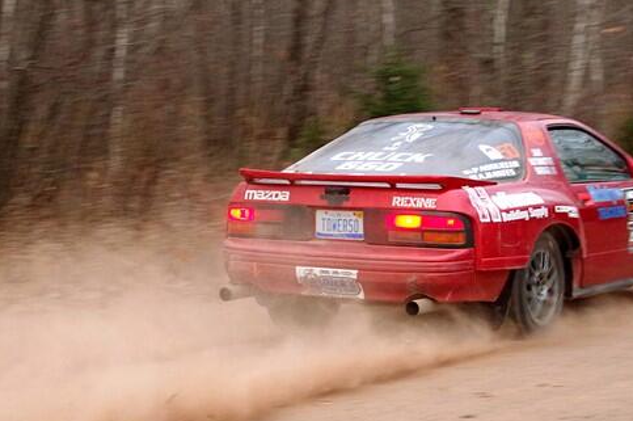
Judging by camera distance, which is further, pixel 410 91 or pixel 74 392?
pixel 410 91

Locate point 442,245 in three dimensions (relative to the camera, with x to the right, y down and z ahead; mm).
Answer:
(767, 216, 7322)

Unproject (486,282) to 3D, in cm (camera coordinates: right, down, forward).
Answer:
(106, 45, 747)

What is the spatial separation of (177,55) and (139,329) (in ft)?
20.7

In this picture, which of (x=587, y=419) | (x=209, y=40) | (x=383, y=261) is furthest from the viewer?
(x=209, y=40)

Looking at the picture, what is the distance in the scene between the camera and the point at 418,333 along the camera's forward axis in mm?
7677

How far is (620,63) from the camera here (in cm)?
1790

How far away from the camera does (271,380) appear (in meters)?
6.49

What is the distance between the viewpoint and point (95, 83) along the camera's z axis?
41.6 ft

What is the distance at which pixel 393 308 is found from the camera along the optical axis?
8495 millimetres

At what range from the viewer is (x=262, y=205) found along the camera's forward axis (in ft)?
26.1

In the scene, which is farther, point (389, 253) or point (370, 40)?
point (370, 40)

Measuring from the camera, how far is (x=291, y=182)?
787 centimetres

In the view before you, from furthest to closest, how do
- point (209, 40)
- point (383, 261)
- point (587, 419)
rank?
point (209, 40) > point (383, 261) > point (587, 419)

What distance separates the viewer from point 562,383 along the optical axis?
6.73 meters

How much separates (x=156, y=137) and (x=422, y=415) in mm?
7923

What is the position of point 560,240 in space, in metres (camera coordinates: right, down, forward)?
(1.67, 0.21, 8.25)

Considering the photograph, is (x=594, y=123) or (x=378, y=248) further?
(x=594, y=123)

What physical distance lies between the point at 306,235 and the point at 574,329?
6.84ft

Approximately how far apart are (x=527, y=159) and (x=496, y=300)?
103cm

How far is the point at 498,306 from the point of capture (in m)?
7.75

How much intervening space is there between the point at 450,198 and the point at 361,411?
169 cm

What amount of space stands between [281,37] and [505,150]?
27.0 feet
